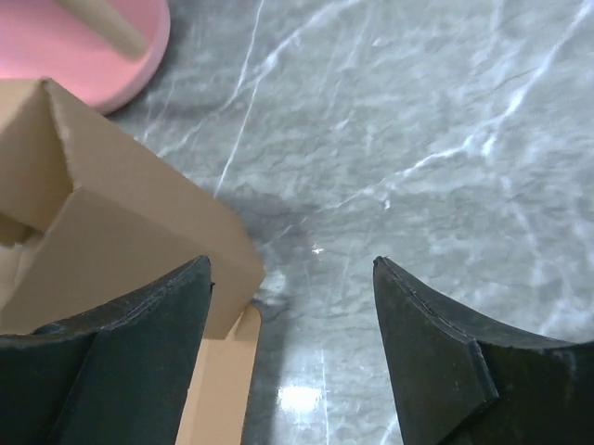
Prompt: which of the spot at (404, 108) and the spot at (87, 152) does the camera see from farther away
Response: spot at (404, 108)

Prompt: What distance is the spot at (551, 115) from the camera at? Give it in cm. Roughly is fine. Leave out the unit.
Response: 28

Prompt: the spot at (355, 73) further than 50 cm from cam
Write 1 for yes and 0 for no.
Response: 0

